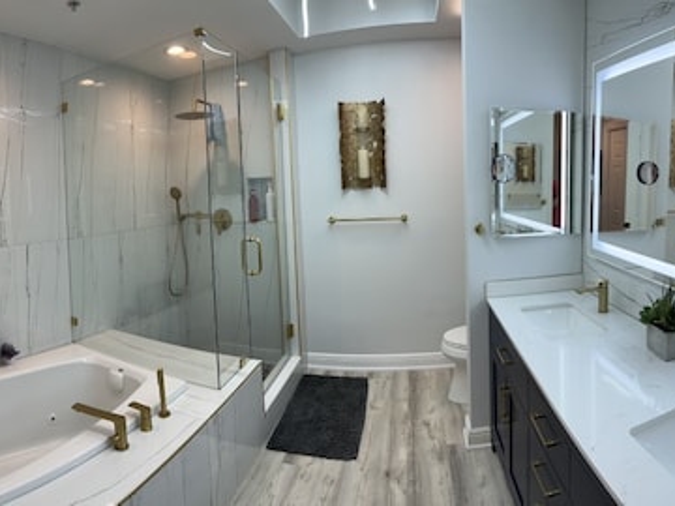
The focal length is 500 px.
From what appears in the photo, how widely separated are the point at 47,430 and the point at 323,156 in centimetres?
235

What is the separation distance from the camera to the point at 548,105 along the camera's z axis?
2439 millimetres

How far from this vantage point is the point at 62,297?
2.93 m

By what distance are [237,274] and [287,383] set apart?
813mm

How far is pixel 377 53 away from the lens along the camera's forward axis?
3423 mm

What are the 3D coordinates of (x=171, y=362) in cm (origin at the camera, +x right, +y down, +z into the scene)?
(-87, 57, 261)

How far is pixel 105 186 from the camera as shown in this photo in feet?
9.95

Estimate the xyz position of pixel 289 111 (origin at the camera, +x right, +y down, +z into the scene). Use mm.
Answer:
(-339, -1003, 3520)

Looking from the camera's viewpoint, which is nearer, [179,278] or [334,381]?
[179,278]

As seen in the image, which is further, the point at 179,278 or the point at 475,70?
the point at 179,278

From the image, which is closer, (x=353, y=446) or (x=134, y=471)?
(x=134, y=471)

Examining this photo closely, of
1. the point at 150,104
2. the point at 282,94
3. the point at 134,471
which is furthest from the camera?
the point at 282,94

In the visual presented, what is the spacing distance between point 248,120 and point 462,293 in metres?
1.91

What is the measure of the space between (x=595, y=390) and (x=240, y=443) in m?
1.61

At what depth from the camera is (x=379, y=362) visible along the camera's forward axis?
3.69m

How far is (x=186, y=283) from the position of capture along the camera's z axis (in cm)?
287

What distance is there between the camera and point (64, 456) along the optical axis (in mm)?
1717

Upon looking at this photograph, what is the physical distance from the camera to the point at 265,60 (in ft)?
11.3

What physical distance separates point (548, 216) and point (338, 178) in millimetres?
1527

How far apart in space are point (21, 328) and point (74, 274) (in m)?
0.41

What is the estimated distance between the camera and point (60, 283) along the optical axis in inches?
115

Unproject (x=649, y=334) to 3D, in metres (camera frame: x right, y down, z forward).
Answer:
(1.05, 0.27, 1.67)

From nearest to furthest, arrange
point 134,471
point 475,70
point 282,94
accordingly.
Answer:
1. point 134,471
2. point 475,70
3. point 282,94
